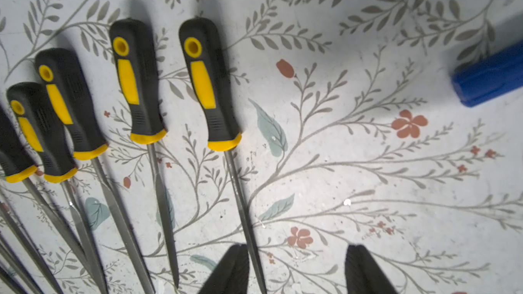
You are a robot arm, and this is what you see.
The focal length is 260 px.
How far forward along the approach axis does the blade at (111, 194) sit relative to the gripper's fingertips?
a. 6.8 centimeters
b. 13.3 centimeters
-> a
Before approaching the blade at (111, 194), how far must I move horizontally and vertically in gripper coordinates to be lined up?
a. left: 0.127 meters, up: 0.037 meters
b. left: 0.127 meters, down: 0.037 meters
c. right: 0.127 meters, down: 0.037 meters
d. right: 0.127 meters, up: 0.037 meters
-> b
